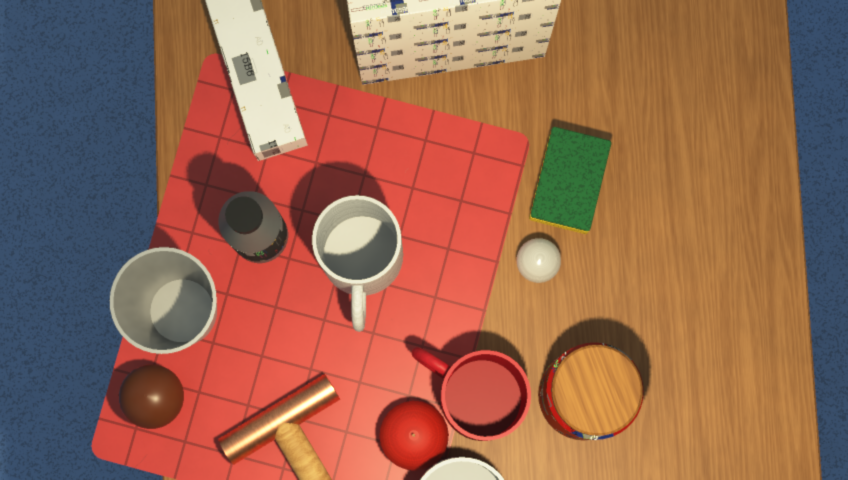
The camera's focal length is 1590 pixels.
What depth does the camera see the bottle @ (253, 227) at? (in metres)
1.31 m.
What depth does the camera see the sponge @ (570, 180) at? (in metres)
1.43 m.
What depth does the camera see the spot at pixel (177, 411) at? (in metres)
1.39 m.
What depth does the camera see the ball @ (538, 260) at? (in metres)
1.40 m.
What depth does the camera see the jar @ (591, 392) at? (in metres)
1.30 m.
